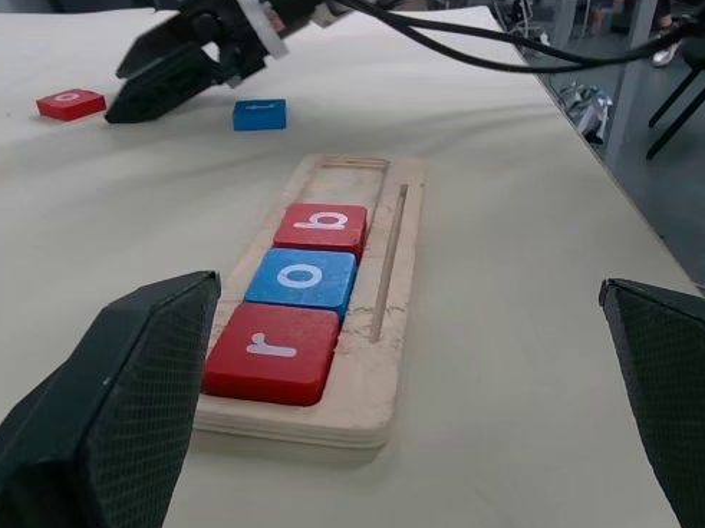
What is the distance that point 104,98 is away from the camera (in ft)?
1.161

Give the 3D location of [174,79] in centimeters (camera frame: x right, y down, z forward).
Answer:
(-9.7, -10.0, 30.6)

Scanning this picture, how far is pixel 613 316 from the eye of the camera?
9.3 cm

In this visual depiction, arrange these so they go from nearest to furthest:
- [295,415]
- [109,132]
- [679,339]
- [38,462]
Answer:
[38,462] < [679,339] < [295,415] < [109,132]

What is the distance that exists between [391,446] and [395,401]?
1.1 centimetres

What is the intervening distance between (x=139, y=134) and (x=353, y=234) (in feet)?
0.568

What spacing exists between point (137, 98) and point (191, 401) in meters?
0.263

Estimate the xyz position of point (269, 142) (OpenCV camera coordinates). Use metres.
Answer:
(-0.043, -0.061, 0.286)

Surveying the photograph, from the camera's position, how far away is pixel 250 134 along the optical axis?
29.5 cm

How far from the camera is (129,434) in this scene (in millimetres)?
62

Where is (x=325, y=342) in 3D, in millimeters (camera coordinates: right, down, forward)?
(-7, 19, 137)

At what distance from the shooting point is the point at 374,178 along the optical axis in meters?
0.239

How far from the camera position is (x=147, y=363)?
0.066 metres

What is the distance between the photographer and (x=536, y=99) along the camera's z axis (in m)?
0.349

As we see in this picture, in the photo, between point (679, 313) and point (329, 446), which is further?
point (329, 446)

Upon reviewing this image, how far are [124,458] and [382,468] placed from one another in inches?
2.81

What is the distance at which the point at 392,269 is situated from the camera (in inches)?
6.79

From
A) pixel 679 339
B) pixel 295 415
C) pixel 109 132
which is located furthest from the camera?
pixel 109 132

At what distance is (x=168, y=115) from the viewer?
1.060 ft

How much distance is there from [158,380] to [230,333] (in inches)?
2.75

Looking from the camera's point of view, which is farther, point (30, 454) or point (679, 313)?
point (679, 313)

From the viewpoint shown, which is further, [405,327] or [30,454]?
[405,327]
